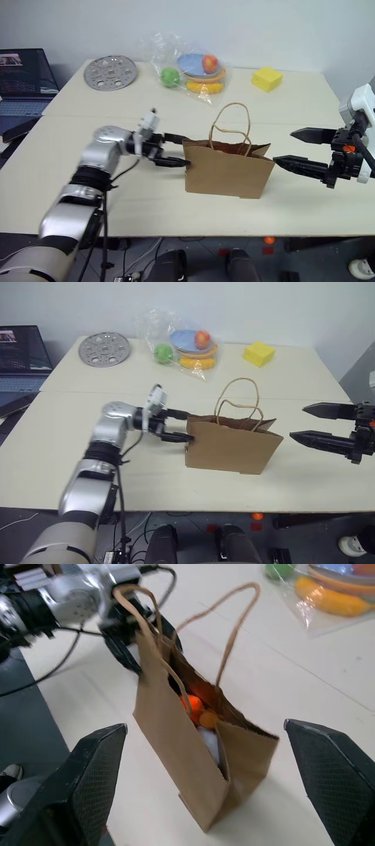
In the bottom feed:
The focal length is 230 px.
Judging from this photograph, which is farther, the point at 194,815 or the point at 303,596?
the point at 303,596

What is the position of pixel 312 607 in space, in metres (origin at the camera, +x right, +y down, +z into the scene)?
(0.271, -0.203, 0.477)

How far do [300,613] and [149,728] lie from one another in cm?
40.9

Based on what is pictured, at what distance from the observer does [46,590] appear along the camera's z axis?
0.299 metres

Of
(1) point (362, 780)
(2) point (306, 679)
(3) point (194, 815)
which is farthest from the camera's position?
(2) point (306, 679)

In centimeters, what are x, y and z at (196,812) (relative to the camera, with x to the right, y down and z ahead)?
(1.4, 11.7, 24.7)

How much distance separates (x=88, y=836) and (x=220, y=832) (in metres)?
0.225

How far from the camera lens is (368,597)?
0.456 meters

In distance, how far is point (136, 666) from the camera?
25.9 centimetres

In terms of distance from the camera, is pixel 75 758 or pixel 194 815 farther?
pixel 194 815

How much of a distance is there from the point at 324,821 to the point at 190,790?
18.0 cm

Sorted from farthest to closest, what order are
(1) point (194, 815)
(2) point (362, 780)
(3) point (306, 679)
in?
(3) point (306, 679), (1) point (194, 815), (2) point (362, 780)

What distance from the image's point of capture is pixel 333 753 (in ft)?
0.229

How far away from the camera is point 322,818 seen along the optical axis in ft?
0.253

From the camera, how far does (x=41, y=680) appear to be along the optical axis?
1.339ft

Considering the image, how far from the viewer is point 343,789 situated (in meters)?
0.066

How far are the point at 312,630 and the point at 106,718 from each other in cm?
42.9

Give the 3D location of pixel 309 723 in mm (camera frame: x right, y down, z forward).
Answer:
(50, 8, 91)

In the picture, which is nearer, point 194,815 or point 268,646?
point 194,815

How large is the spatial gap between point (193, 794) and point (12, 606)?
318 mm

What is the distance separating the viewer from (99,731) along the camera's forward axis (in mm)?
85

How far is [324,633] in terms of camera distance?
17.90 inches

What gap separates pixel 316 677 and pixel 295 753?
357 mm
